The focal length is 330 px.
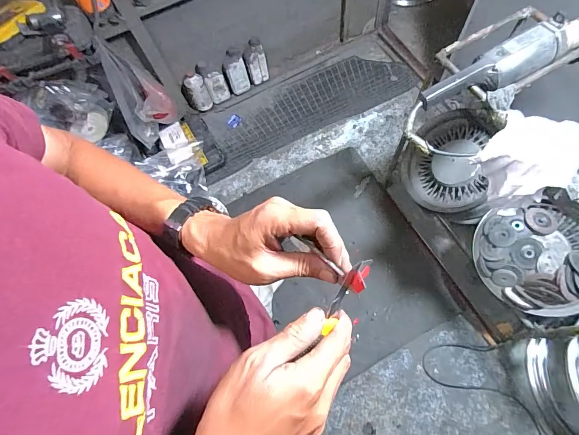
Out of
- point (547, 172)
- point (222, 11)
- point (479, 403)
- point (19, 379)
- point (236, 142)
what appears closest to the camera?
point (19, 379)

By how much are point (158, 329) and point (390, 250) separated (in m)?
1.101

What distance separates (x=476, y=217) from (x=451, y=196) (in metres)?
0.110

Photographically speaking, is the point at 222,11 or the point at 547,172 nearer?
the point at 547,172

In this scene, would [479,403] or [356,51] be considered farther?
[356,51]

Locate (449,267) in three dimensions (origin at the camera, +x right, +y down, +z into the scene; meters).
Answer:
(0.595, 0.180, 1.205)

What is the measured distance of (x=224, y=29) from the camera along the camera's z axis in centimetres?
128.7

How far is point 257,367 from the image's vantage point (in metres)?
0.252

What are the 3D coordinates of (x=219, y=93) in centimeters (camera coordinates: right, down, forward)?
(-30.3, -55.1, 145.4)

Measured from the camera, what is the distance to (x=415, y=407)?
1079mm

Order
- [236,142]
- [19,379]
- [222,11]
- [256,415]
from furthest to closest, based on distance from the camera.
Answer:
[236,142] > [222,11] > [256,415] > [19,379]

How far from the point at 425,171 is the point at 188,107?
1018mm

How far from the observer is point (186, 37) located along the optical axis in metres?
1.240

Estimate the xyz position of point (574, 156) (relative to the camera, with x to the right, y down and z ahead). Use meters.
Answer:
(0.533, -0.115, 0.577)

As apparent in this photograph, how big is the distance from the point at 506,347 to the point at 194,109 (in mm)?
1511

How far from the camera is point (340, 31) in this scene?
5.051 ft

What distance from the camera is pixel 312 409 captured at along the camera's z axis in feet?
0.816

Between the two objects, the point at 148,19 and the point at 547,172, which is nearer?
the point at 547,172

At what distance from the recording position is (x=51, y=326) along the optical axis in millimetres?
211

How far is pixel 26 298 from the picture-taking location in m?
0.200

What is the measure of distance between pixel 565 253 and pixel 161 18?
1.486 metres

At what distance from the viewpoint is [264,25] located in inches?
54.17

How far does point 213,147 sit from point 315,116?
48.9cm
